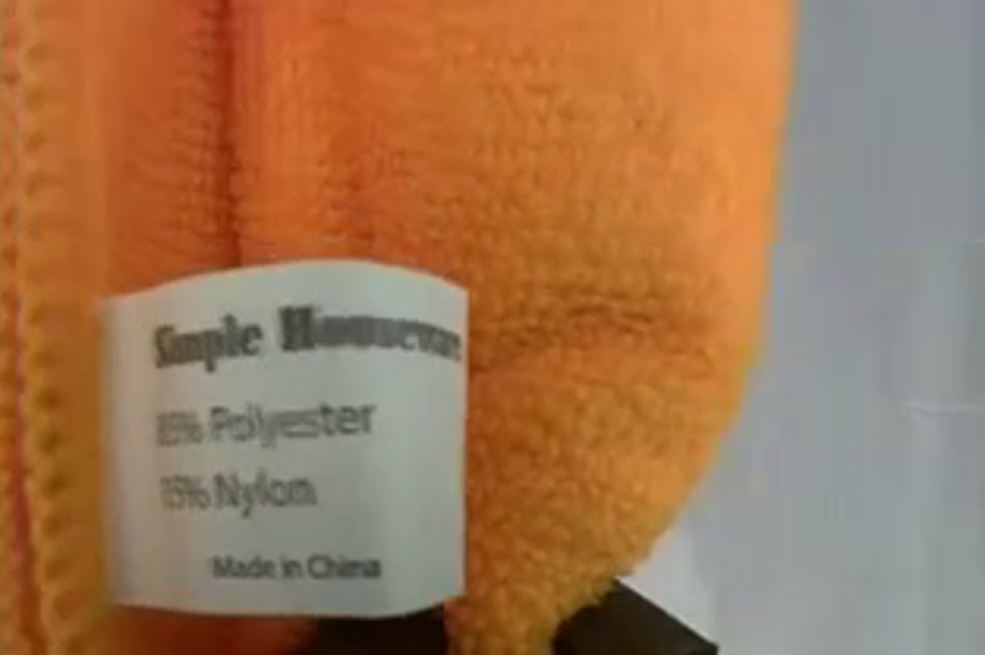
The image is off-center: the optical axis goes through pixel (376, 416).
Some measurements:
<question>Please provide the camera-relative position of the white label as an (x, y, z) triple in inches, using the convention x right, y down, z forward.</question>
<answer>(-0.3, 0.1, 3.1)</answer>
